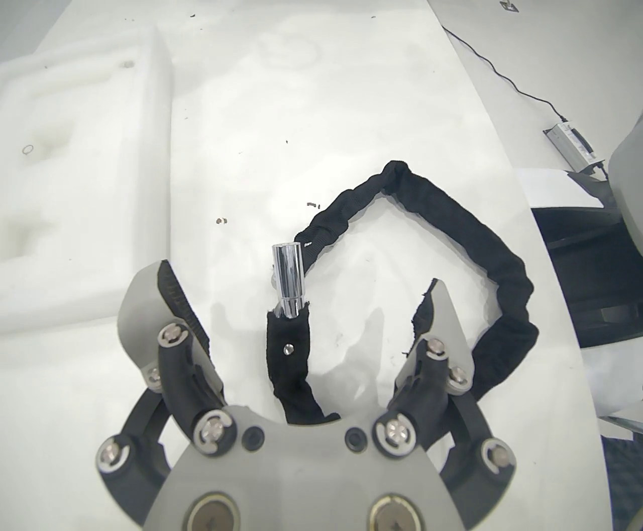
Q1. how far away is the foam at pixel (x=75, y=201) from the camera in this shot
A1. The depth is 17.7 cm.

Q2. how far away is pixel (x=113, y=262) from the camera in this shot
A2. The depth is 15.4 cm.

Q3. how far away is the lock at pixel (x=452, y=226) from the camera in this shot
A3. The depth is 18.9 cm.

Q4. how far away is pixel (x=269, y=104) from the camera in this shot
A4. The depth is 25.4 cm.

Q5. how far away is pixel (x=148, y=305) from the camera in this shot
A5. The depth is 8.4 cm.

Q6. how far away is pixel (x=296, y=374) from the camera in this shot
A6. The depth is 14.9 cm.

